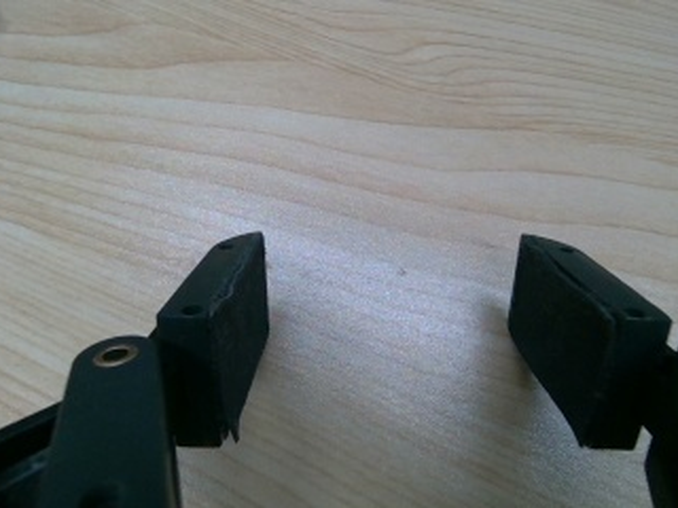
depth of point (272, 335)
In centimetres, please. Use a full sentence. From the lens, point (272, 335) is about 11 cm away.
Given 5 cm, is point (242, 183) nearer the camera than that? No.
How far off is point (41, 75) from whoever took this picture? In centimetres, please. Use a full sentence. Point (41, 75) appears at a camera distance of 15 cm.
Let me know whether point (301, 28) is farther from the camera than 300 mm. No.
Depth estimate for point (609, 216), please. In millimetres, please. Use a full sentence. The z-distance from the camera to point (609, 216) is 120 mm.
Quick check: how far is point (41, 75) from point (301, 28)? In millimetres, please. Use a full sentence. Between point (41, 75) and point (301, 28), the distance is 86 mm.
